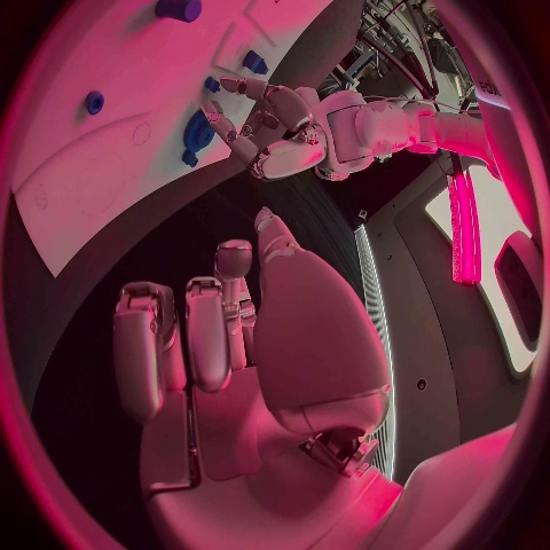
- Relative to the camera, is point (x=400, y=298) farther off than point (x=355, y=195)? True or false?
- false
- Which object has the greater depth, point (x=394, y=319) or point (x=186, y=174)?
- point (x=394, y=319)
- what depth is point (x=380, y=202) at
I need it in metres.
- 2.38 metres
- Find the real distance, not the image one, between point (x=186, y=174) and point (x=312, y=228). I need it in metres.
- 1.31 metres
- Between point (x=355, y=195) and point (x=338, y=260), what's the distance? I need it in metres.
- 1.66 metres
